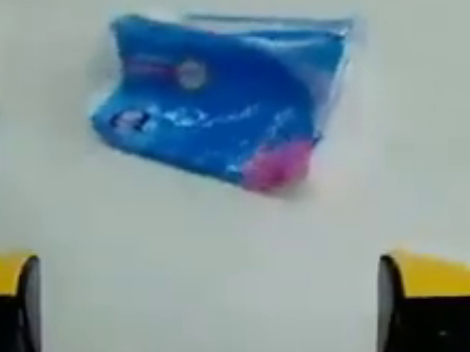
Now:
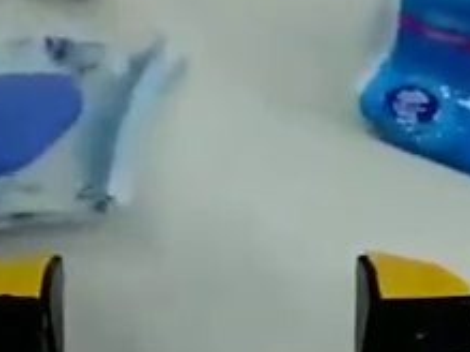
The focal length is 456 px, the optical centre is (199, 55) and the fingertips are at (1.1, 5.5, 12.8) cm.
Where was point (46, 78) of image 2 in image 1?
out of view
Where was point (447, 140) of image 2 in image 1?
[151, 143]
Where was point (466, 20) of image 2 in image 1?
[167, 55]
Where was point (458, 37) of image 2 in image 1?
[160, 68]
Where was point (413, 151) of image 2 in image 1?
[131, 154]
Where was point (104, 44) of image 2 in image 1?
out of view
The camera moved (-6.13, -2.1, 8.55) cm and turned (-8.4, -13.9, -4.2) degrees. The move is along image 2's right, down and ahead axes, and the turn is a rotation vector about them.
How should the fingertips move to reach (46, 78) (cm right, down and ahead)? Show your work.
In image 1: out of view, so can't triangulate
Depth ≈ 25.5 cm
Right of the camera ≈ -8.9 cm
Down from the camera ≈ 1.3 cm
From the fingertips = (right, down, depth) - fingertips = (-8.9, 1.3, 25.5) - (1.1, 5.5, 12.8) = (-10.0, -4.2, 12.7) cm
Between the fingers? no
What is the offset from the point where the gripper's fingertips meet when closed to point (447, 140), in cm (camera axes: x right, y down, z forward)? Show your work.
In image 1: (151, 143)
Lens distortion: too large to triangulate
Depth ≈ 14.8 cm
Right of the camera ≈ 9.1 cm
Down from the camera ≈ 3.1 cm
From the fingertips = (right, down, depth) - fingertips = (9.1, 3.1, 14.8) - (1.1, 5.5, 12.8) = (8.0, -2.4, 2.0) cm
Between the fingers? no
